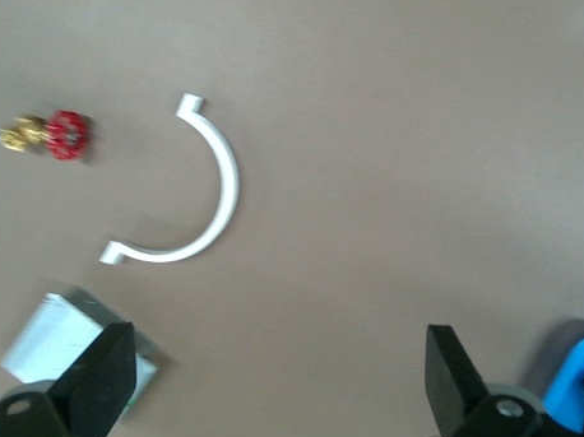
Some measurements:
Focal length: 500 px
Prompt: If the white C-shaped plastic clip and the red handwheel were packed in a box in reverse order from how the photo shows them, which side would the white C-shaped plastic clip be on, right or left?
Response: Left.

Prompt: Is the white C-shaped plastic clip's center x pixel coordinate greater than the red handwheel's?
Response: Yes.

